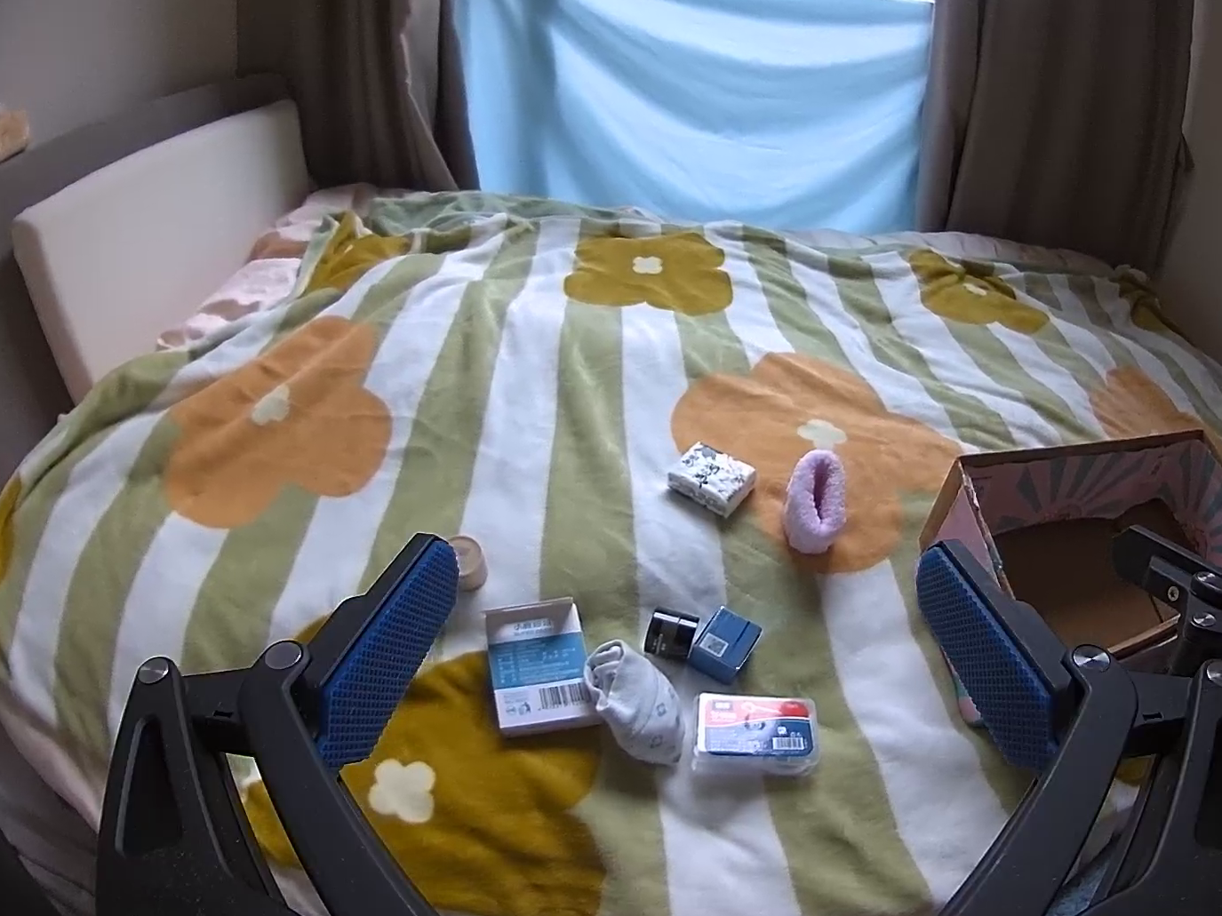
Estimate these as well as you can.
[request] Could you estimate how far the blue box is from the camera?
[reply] ~333 mm
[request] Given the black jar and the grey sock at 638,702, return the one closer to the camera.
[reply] the grey sock
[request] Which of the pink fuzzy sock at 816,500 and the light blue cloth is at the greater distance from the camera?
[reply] the light blue cloth
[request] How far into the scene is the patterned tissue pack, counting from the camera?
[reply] ~450 mm
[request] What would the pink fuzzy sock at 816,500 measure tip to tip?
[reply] ~84 mm
